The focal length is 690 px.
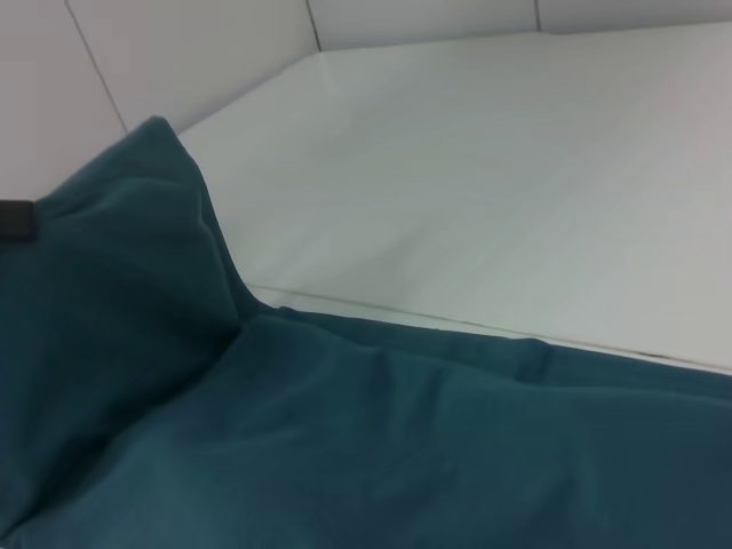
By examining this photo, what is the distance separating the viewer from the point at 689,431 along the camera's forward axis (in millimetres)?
315

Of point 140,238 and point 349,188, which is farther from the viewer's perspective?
point 349,188

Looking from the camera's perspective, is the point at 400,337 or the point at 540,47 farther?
the point at 540,47

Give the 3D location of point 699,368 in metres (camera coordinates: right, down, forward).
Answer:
(0.165, 0.046, 0.352)

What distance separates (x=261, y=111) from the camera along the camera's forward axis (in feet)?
3.165

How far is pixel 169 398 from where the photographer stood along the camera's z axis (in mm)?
427

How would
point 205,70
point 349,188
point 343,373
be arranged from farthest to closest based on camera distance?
point 205,70, point 349,188, point 343,373

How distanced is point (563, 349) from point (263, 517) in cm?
18.4

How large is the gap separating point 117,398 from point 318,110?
58.0cm

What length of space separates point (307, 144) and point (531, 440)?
538mm

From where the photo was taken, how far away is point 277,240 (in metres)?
0.600

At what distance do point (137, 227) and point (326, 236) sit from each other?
0.214 m

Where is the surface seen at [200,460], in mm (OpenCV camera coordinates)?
(-93, 99, 377)

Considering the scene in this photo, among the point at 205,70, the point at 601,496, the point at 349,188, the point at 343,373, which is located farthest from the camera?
the point at 205,70

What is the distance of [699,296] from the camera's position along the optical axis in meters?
0.398

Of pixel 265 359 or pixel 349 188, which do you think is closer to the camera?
pixel 265 359

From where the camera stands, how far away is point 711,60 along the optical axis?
695 millimetres

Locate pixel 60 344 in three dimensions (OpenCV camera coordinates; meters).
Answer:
(-0.166, 0.036, 0.372)

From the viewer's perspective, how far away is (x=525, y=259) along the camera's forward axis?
1.564ft

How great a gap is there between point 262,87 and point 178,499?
32.63 inches

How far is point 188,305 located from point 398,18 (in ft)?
2.410

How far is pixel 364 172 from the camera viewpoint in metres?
0.682

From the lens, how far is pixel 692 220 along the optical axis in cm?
46.5
